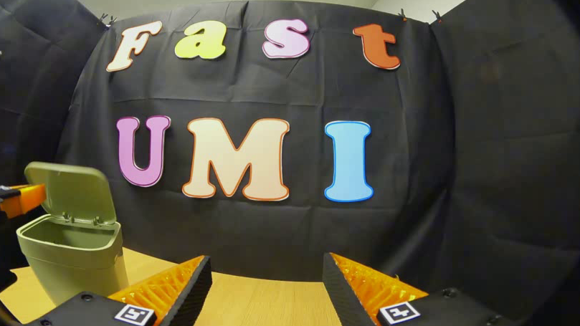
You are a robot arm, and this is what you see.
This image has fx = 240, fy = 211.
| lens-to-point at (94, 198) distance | 15.3 in |
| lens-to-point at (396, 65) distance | 34.9 in |
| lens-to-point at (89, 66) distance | 32.6 in |
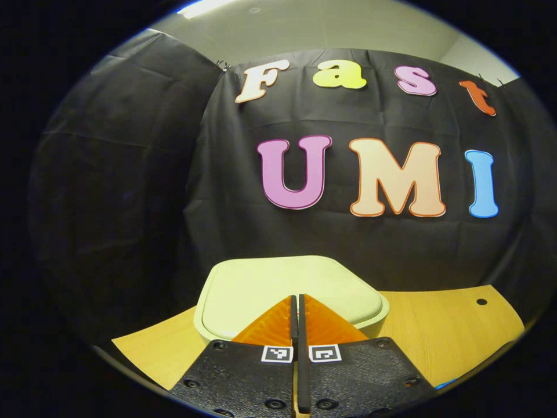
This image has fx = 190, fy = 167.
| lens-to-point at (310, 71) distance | 24.1 in |
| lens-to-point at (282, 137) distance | 26.3 in |
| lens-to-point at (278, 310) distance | 4.6 in |
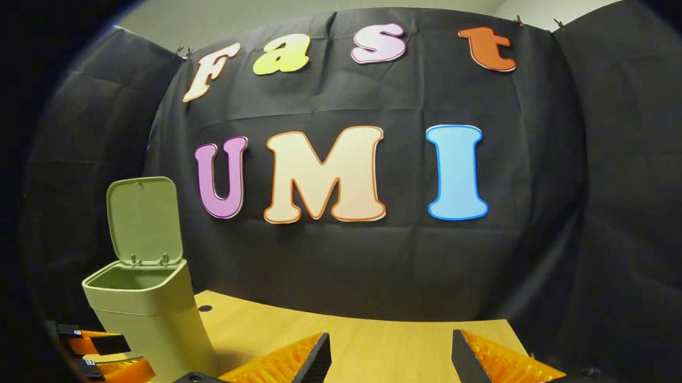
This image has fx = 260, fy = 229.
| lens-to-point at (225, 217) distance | 34.5 in |
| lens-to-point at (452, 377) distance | 14.3 in |
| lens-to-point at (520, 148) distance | 24.6 in |
